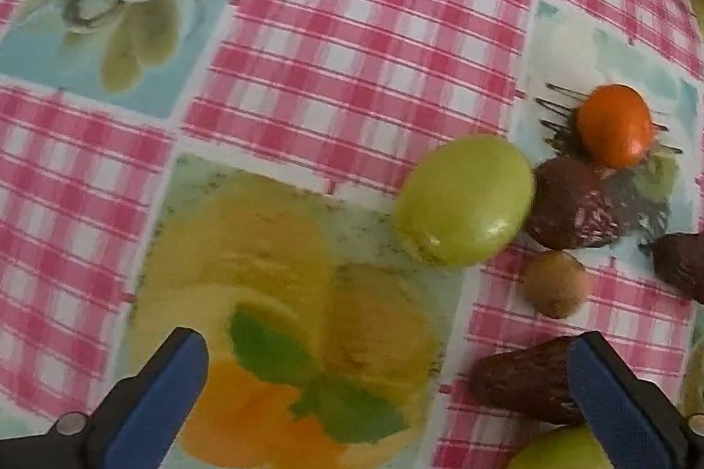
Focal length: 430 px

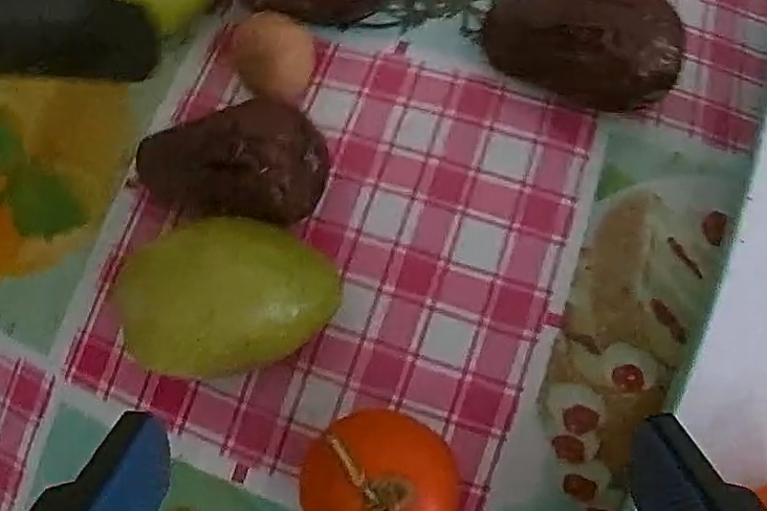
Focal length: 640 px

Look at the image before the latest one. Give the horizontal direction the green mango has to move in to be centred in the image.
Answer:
left
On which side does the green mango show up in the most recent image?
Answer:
left
